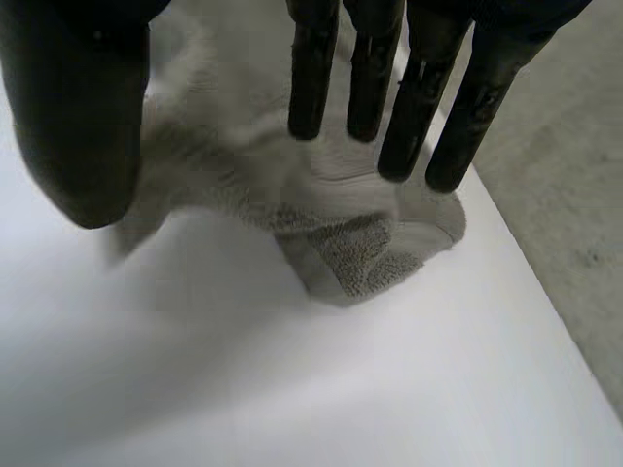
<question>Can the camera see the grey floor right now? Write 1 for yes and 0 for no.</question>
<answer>1</answer>
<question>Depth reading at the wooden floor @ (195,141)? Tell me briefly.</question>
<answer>I can't spot any wooden floor.</answer>
